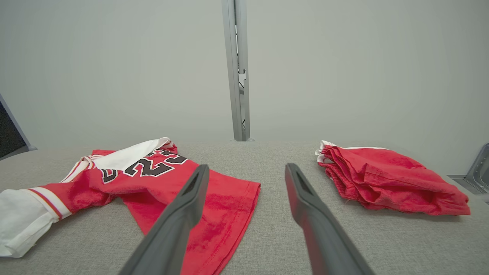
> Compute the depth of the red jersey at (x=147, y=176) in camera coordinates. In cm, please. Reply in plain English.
26.0 centimetres, roughly.
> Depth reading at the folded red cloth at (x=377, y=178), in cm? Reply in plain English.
Around 22.5 centimetres.
